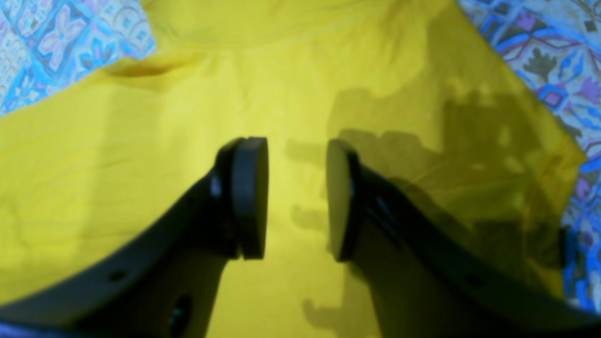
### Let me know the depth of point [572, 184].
About 162 mm.

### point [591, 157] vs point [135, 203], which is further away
I think point [135, 203].

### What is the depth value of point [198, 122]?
247 mm or so.

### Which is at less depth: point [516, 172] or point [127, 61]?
Point [516, 172], I think.

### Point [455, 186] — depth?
Its depth is about 179 mm.

